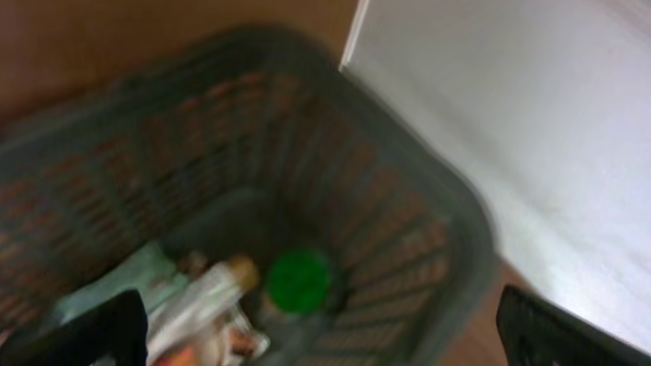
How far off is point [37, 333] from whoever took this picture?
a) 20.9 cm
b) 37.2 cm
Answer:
b
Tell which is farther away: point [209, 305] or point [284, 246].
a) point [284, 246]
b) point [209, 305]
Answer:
a
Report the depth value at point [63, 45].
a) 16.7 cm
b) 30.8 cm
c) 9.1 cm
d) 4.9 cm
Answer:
b
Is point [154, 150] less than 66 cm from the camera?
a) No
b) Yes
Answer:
b
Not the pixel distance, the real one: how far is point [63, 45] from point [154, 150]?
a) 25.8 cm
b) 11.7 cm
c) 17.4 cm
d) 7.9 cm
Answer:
b
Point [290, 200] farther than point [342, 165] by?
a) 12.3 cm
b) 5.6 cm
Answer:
a
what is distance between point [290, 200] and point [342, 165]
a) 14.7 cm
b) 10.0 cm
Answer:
a
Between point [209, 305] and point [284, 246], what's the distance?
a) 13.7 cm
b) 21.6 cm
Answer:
a
